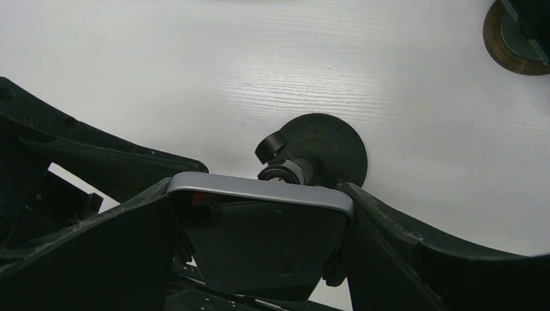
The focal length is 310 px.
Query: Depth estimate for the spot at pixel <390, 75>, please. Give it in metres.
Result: 0.342 metres
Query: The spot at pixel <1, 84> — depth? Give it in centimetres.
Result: 15.3 centimetres
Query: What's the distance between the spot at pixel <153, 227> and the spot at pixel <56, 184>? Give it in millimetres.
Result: 133 millimetres
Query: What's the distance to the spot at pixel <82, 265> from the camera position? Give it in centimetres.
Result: 6.4 centimetres
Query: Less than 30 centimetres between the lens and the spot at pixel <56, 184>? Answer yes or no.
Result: yes
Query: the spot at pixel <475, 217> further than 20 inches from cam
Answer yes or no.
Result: no
